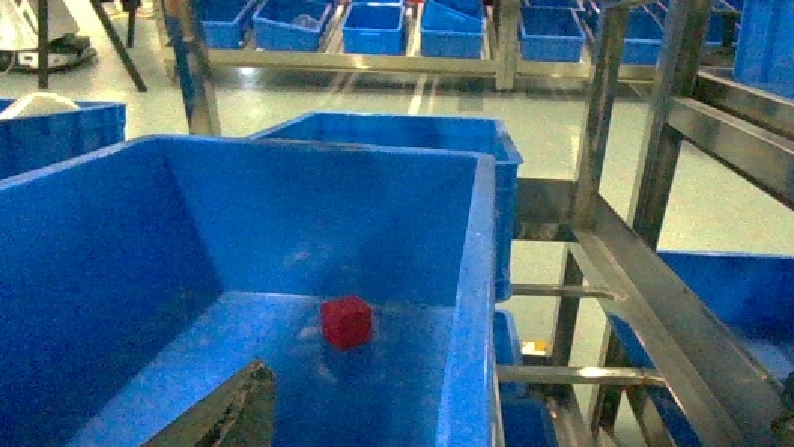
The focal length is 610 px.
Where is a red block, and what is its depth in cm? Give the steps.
Pixel: (346, 318)
Endpoints: (347, 297), (347, 348)
Size in the image = 348 - 297 = 51 px
True size ≈ 4.8 cm
Distance = focal length · true size / size in the image = 610 · 4.8 / 51 = 57.4 cm
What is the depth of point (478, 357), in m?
0.241
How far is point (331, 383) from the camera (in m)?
0.517
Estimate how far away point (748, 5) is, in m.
0.969
